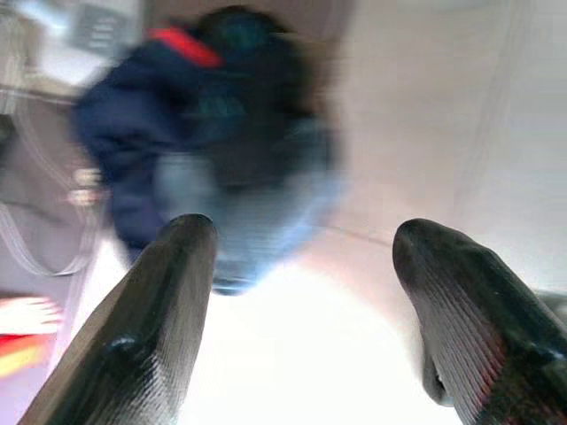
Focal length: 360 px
Query: So how far away from us is point [205, 243] in this picture? No need to be exact.
Result: 9 cm or so.
Query: i need the depth for point [19, 289]
No need to be exact.
Result: Close to 89 cm.
Query: How far off is point [26, 203] from whoever took this picture? No need to be exact.
Result: Somewhere near 87 cm.
Query: At what distance from the camera does point [118, 300] appear? No need to be exact.
Result: Looks like 6 cm.
Query: point [482, 304] or point [203, 243] nearer to camera
Result: Going with point [482, 304].
Query: Point [10, 189] is how far from the camera? No need to be exact.
Result: That's 89 cm.
Query: Determine the distance from point [10, 189] to point [205, 243]. No need to be exact.
Result: The distance is about 104 cm.
Query: Estimate, in the real 3D scene, the distance from point [19, 289] to point [118, 300]. No need to be exact.
Result: About 105 cm apart.
